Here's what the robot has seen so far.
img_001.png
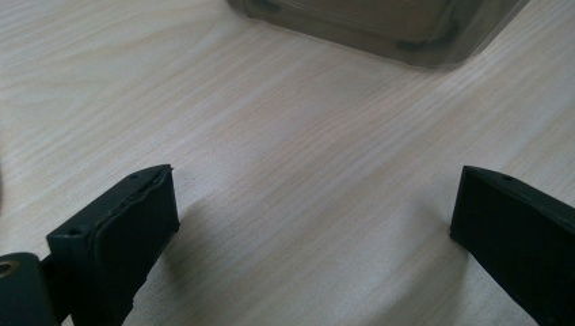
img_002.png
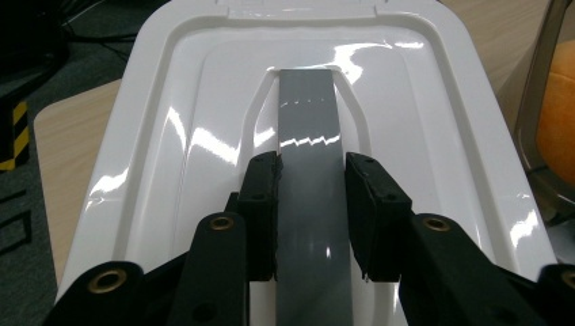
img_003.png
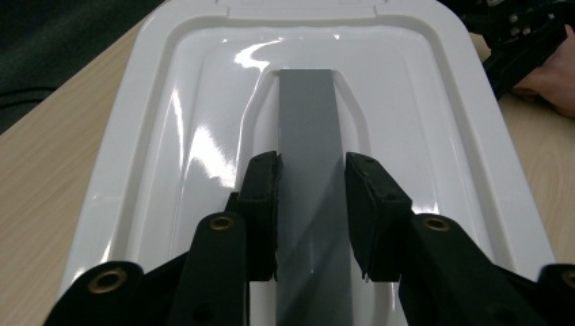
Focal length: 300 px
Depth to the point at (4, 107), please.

115.6 centimeters

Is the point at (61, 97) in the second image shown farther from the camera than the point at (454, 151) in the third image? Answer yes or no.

yes

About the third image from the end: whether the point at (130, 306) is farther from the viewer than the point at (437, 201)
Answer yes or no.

no

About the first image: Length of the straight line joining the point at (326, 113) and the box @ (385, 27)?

5.7 centimeters

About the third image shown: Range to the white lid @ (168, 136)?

11.9 centimeters

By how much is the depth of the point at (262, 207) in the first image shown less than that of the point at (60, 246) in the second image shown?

16.1 centimeters

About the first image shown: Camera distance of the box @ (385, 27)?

13.9 centimeters

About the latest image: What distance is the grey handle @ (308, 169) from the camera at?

9.6 centimeters

